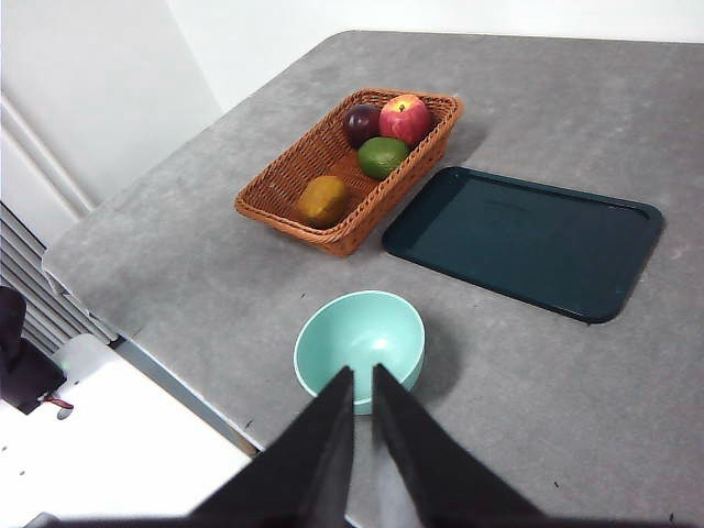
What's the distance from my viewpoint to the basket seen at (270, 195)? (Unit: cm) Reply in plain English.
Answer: The depth of the basket seen at (270, 195) is 66.9 cm.
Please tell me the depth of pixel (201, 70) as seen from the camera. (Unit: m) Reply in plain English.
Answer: The range from the camera to pixel (201, 70) is 1.615 m.
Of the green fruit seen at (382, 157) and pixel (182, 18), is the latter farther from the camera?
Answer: Yes.
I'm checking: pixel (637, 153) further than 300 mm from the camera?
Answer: Yes.
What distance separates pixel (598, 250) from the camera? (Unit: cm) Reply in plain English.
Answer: From the lens, pixel (598, 250) is about 50.1 cm away.
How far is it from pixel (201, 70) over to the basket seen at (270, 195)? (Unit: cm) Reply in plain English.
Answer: The distance separating pixel (201, 70) and the basket seen at (270, 195) is roughly 115.3 cm.
